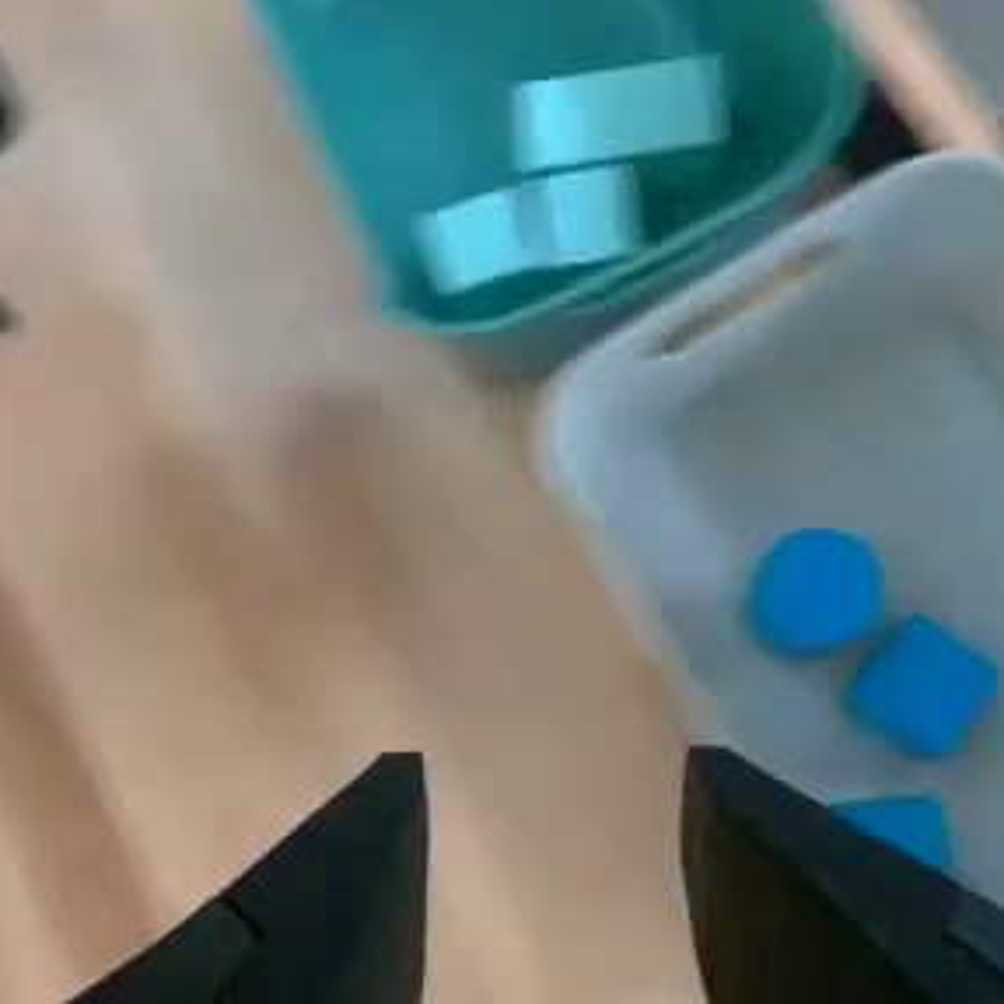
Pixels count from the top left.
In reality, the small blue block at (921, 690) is 3.2cm wide.
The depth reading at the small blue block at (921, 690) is 31.4cm.
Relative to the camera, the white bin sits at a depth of 35.9cm.
